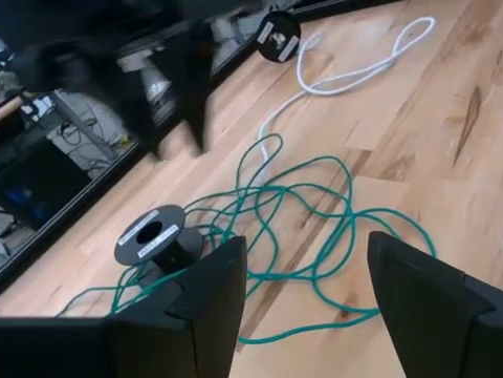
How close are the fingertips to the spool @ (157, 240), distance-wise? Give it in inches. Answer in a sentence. The spool @ (157, 240) is 7.7 inches away.
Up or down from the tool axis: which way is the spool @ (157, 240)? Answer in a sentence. It's down.
